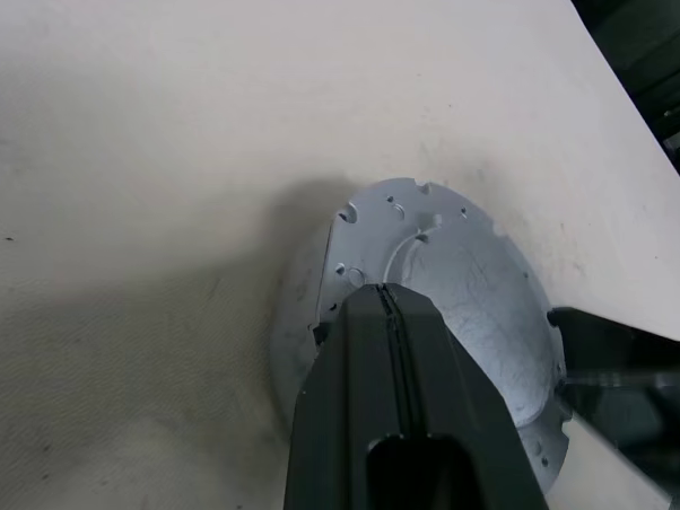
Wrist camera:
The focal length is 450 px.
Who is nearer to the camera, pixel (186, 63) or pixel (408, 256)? pixel (408, 256)
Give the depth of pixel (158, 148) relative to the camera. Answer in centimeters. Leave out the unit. 13.1
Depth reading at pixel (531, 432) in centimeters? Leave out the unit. 12.0
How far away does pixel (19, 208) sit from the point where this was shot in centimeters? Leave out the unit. 10.4
